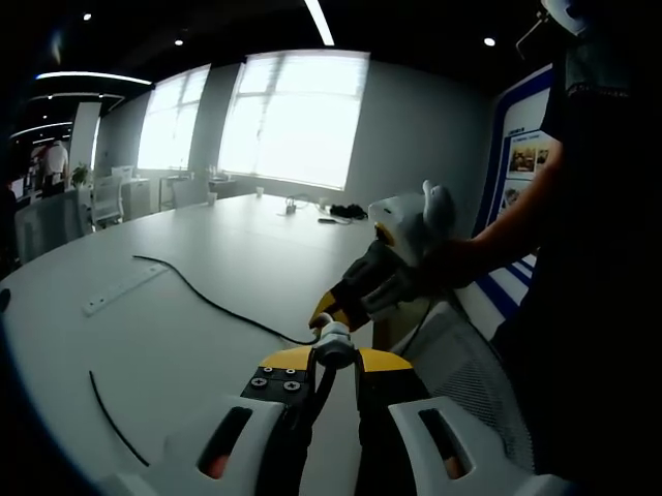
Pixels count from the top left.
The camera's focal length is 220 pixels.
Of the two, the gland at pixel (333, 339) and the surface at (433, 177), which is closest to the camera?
gland at pixel (333, 339)
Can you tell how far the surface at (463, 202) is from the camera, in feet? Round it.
7
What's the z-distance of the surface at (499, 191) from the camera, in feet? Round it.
5
